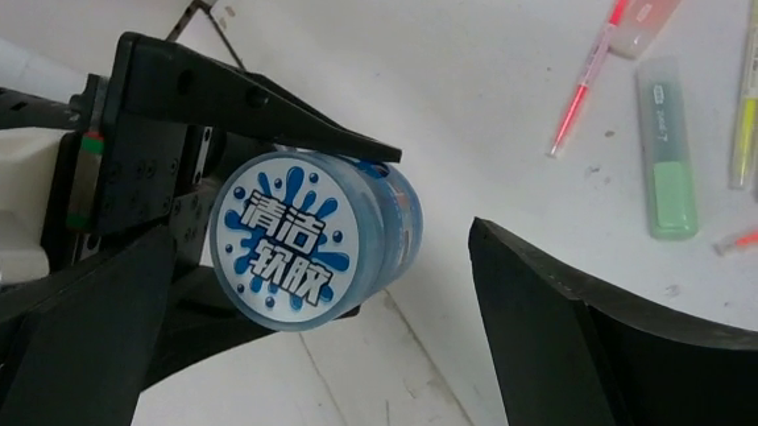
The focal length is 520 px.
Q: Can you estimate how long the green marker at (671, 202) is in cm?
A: ~12cm
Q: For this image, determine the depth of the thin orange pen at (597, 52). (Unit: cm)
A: ~37cm
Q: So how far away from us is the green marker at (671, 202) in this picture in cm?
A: ~31cm
